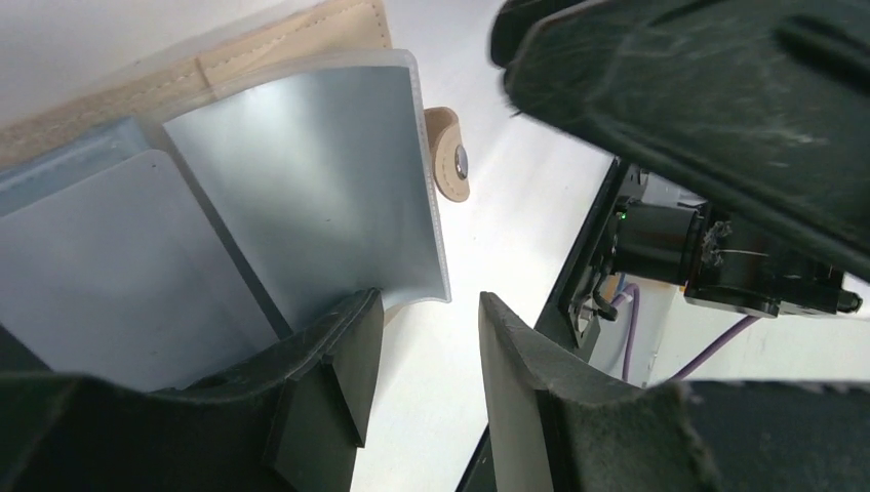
tool tip to the beige card holder at pixel (340, 26):
87 millimeters
